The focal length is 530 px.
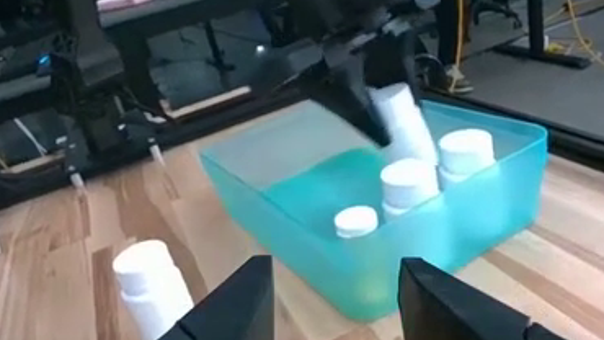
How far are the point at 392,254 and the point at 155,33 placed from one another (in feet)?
3.244

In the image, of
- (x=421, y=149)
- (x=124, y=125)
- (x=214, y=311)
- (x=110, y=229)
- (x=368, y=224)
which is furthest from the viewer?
(x=124, y=125)

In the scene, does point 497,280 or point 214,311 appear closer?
point 214,311

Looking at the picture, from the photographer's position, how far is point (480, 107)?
561mm

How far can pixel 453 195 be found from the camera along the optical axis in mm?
331

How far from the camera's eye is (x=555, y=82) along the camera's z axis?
3.102 metres

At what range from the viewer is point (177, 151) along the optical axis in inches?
28.64

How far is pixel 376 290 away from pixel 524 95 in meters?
3.014

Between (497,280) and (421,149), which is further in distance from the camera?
(421,149)

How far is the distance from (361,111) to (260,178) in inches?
6.99

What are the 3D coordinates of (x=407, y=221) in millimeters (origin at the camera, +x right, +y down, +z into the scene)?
(63, 31, 317)

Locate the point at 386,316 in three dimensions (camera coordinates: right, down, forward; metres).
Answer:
(0.054, 0.095, 0.339)

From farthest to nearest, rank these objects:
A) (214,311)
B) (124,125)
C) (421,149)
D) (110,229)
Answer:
(124,125), (110,229), (421,149), (214,311)

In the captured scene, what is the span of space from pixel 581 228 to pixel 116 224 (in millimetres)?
439

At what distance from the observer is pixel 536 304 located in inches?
12.51

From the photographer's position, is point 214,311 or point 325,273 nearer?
point 214,311

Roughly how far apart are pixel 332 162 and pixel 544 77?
120.39 inches

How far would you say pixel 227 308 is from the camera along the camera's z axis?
0.081m

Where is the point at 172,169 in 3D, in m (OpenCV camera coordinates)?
(-0.166, -0.001, 0.674)

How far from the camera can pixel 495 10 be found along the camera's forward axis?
3968 millimetres

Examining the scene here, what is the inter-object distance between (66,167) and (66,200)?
0.215ft

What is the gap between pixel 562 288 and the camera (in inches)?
12.81

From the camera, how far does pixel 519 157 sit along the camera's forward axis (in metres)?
0.353
